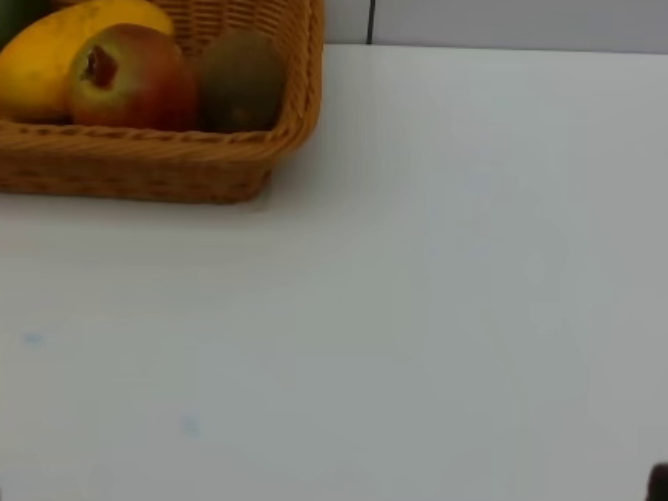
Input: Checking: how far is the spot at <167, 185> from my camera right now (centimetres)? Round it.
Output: 54 centimetres
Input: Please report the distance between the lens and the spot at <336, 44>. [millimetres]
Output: 688 millimetres
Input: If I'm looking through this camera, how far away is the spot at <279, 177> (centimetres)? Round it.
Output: 58 centimetres
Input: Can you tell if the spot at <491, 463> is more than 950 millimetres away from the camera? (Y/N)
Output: N
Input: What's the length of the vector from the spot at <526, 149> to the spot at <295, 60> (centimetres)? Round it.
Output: 16 centimetres
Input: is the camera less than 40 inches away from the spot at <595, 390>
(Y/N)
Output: Y
